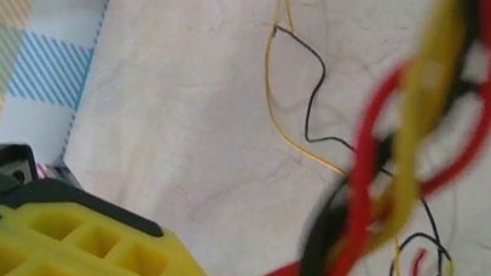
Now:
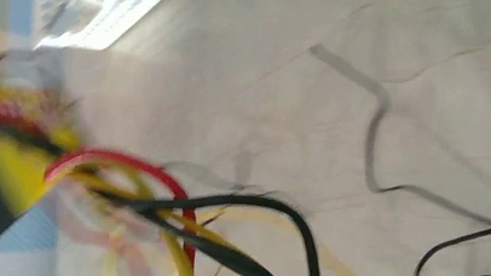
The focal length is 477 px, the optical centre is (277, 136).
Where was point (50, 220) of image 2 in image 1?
[73, 77]
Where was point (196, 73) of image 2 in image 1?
out of view
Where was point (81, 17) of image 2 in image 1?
out of view
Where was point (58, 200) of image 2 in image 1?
[91, 58]
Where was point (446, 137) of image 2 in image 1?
out of view
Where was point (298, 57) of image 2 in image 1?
out of view
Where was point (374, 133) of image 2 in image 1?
out of view
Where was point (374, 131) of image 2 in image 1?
out of view
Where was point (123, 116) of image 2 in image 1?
out of view
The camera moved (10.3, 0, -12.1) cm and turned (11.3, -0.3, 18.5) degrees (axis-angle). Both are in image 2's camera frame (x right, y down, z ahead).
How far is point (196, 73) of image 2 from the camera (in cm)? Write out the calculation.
Match in image 1: out of view, so can't triangulate
Depth by eye ≈ 40.8 cm
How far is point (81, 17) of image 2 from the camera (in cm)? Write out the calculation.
Match in image 1: out of view, so can't triangulate
Depth by eye ≈ 46.4 cm
